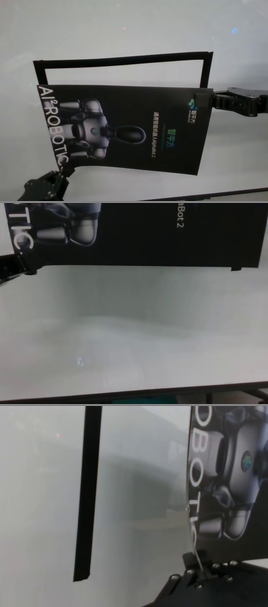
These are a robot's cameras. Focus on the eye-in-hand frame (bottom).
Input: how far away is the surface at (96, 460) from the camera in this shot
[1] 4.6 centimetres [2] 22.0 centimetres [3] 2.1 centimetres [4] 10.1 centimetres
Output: 2
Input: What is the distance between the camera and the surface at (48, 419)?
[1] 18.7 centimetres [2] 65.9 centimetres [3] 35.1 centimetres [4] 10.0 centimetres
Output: 1
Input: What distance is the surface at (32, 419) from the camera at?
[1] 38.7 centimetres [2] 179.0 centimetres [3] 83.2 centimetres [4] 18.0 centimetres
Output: 4
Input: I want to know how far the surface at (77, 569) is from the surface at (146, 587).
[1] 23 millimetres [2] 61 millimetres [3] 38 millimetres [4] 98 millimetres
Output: 4
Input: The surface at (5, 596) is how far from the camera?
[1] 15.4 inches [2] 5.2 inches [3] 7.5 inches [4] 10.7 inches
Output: 3
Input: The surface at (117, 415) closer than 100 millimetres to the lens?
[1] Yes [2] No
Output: 2
